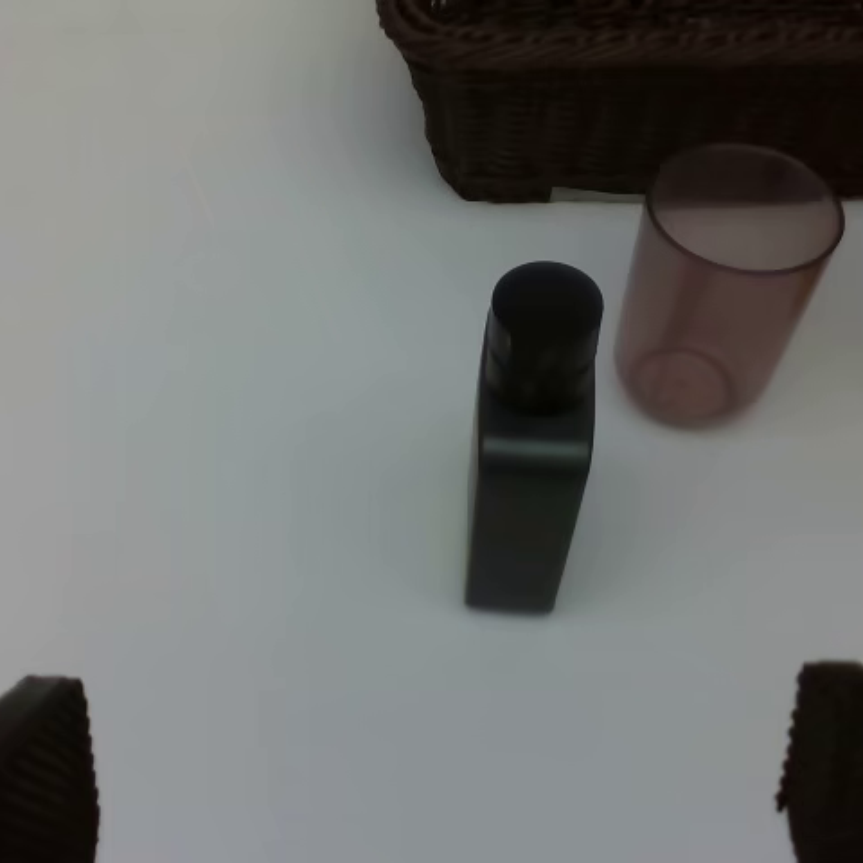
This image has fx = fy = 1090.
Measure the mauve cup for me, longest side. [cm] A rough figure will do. About 11 centimetres.
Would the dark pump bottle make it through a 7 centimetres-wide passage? Yep.
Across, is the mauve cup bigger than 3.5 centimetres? Yep.
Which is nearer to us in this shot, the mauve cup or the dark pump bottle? The dark pump bottle.
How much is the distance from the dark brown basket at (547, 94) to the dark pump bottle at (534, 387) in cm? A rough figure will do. About 19 centimetres.
